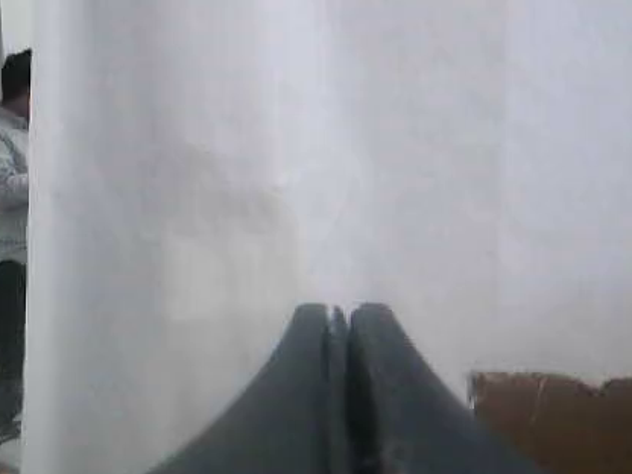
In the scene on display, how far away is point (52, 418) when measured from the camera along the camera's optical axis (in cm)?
61.4

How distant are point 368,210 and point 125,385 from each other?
0.245 meters

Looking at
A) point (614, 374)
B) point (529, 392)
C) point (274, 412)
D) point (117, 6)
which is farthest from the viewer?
point (614, 374)

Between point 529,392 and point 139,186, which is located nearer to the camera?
point 529,392

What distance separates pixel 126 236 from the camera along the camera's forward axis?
2.016 feet

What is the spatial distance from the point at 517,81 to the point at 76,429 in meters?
0.468

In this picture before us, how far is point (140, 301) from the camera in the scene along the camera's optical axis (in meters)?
0.619

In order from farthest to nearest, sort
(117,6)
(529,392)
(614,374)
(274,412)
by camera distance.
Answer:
(614,374) > (117,6) > (529,392) > (274,412)

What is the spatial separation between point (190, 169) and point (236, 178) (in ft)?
0.122

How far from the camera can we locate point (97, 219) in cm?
60.9

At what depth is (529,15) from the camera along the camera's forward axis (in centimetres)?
63.6

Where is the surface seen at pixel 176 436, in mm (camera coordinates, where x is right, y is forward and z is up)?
(-113, 633, -163)

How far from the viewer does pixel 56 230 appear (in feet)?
1.961

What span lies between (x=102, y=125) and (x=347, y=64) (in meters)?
0.205

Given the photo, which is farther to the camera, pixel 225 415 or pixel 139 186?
pixel 139 186

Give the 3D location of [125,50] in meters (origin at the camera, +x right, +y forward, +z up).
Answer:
(-0.150, 0.593, 0.147)

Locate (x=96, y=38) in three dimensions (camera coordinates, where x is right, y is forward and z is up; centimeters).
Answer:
(-17.0, 58.3, 15.4)

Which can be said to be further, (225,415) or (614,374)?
(614,374)

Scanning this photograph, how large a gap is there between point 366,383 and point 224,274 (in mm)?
533

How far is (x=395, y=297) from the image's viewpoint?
651mm

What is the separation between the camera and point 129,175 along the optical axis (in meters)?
0.609

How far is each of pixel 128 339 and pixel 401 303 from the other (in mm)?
230

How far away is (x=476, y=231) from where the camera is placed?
653mm
